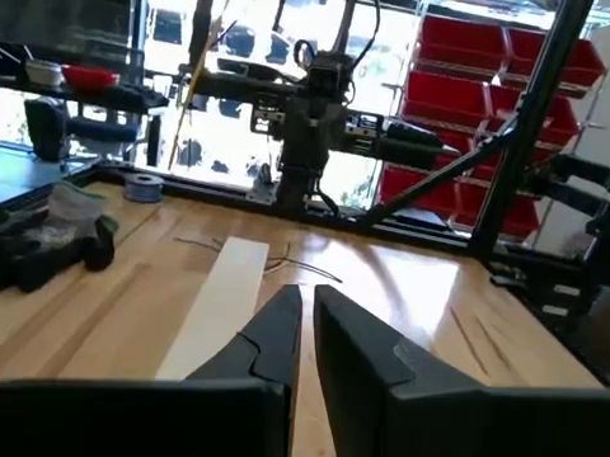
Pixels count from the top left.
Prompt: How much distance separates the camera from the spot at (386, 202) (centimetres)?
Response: The camera is 80.5 cm from the spot at (386, 202).

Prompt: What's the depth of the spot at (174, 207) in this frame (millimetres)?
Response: 709 mm from the camera.

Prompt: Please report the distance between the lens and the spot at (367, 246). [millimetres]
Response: About 730 mm from the camera.

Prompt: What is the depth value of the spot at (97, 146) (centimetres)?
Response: 297.6 cm.

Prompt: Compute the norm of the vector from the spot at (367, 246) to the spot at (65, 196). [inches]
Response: Just about 19.1 in.

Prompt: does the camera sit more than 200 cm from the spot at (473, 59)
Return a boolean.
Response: true

